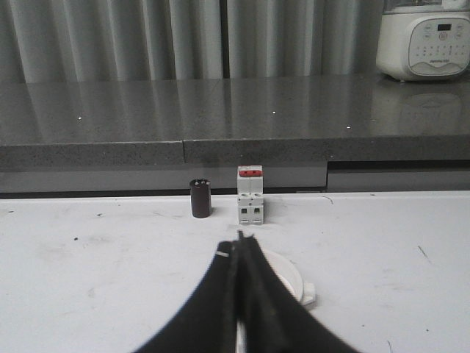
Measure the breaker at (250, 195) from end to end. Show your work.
Physical size ~ 8.2 cm
Endpoints: (250, 165), (250, 223)
Size in pixels = 223 - 165 = 58 px
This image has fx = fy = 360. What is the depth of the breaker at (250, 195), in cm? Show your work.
Depth = focal length * physical size / size in pixels = 360 * 8.2 / 58 = 50.9 cm
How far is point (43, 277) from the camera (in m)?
0.421
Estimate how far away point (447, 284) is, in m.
0.383
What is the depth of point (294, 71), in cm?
115.3
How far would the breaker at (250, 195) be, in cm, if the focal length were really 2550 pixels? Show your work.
Depth = focal length * physical size / size in pixels = 2550 * 8.2 / 58 = 360.5 cm
